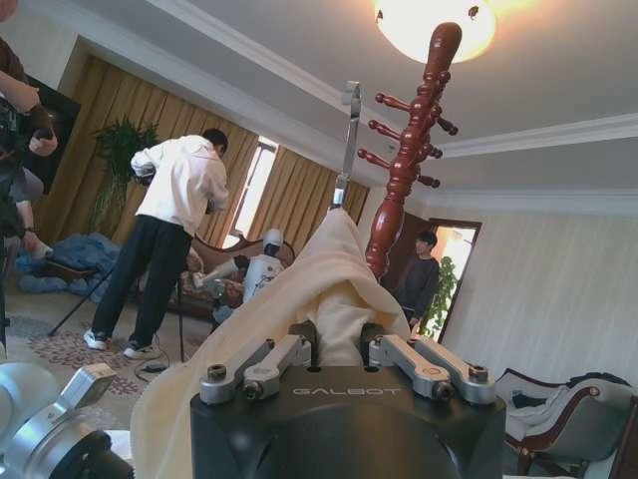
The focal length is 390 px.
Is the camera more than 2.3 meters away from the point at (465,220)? yes
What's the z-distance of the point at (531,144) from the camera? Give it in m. ~3.230 meters
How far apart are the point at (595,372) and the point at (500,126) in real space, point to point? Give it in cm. ~214.2 centimeters
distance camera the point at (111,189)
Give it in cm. ~430.0 centimeters
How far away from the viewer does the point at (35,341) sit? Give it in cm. ~223.7 centimeters
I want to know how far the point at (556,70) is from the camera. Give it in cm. ~241.3 centimeters
